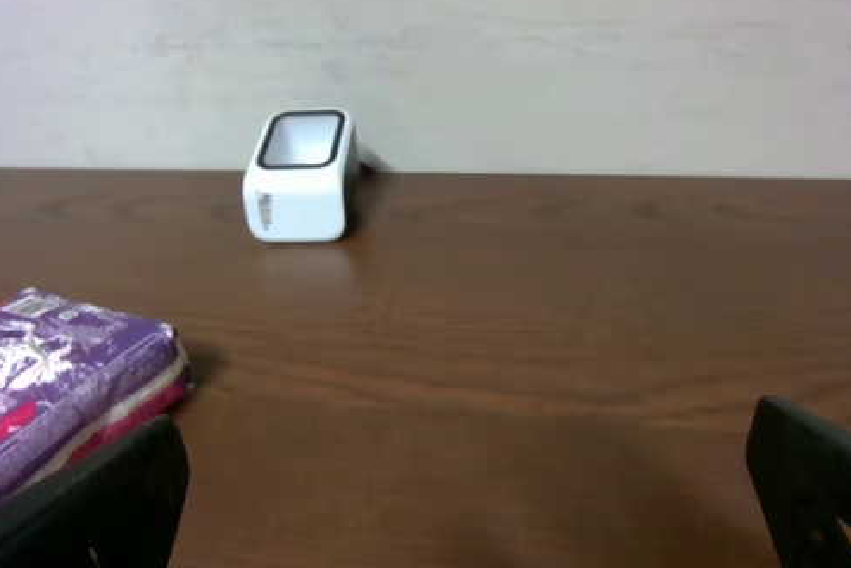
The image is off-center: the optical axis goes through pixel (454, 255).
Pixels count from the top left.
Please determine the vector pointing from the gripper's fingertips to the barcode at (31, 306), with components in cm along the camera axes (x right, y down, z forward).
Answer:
(-25.4, -0.4, 23.9)
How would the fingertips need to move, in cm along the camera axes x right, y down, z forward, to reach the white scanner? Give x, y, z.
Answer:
(-13.0, -10.0, 37.6)
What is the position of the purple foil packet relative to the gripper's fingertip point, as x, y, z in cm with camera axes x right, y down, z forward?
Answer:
(-20.6, 2.9, 17.8)
